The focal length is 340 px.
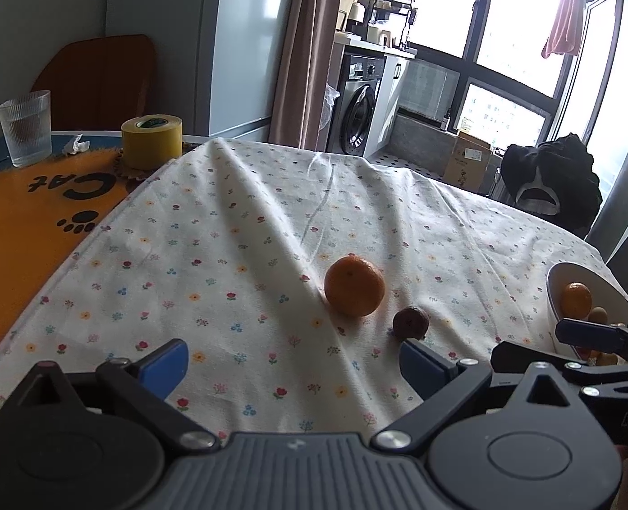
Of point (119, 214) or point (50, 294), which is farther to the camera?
point (119, 214)

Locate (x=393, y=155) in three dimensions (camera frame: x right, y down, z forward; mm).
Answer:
(674, -833, 2680)

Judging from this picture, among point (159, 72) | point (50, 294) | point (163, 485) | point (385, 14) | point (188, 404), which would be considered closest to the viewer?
point (163, 485)

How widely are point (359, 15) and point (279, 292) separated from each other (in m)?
2.138

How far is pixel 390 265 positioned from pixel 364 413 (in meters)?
0.148

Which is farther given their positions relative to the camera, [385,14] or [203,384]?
[385,14]

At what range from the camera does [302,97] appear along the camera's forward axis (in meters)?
1.091

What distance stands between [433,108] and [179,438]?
2959 millimetres

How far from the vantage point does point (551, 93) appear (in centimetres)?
191.4

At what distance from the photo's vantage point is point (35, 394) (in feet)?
0.205

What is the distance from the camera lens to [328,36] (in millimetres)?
1034

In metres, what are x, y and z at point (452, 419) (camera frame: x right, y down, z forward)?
(0.034, 0.039, 0.068)

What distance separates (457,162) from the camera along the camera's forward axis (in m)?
2.235

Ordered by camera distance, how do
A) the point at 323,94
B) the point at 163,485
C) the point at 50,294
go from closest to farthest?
the point at 163,485 < the point at 50,294 < the point at 323,94

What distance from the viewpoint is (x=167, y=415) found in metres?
0.064

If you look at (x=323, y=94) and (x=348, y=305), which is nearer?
(x=348, y=305)

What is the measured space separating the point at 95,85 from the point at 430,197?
925 millimetres

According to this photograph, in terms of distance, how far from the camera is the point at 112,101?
2.396 feet

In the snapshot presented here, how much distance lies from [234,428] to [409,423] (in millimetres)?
125

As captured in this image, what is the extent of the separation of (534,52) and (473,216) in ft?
8.381

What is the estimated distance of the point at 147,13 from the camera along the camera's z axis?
2.324 feet

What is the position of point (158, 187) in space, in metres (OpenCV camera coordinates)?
(-0.155, -0.069, 0.305)

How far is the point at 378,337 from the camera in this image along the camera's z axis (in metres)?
0.227
